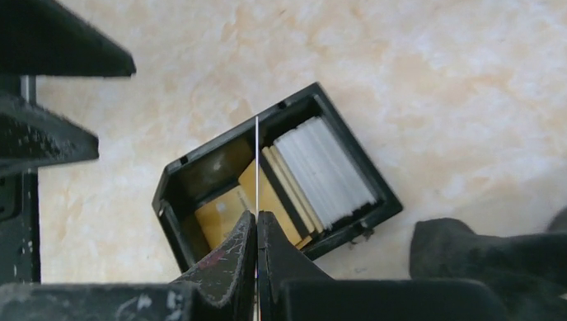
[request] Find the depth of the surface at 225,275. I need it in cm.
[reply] Roughly 8.0 cm
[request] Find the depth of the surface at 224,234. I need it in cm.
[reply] Roughly 33.5 cm
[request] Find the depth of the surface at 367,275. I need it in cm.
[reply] Roughly 30.9 cm
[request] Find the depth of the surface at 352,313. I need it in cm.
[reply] Roughly 3.2 cm
